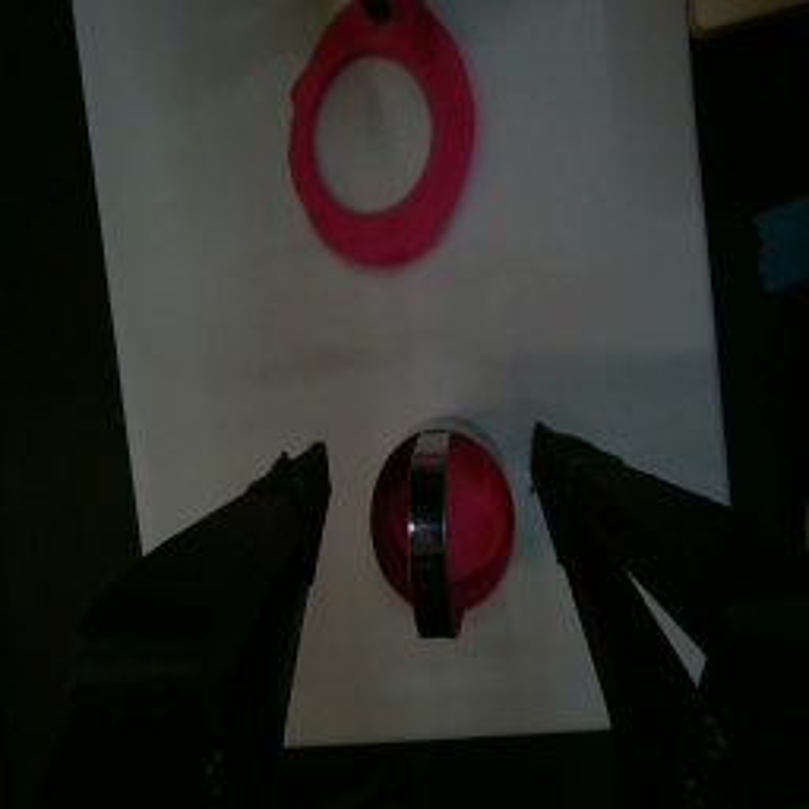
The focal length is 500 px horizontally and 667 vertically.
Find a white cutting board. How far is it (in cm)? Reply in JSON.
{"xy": [570, 289], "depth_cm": 20.1}
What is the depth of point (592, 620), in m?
0.11
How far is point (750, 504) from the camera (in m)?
0.19
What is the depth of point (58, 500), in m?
0.25
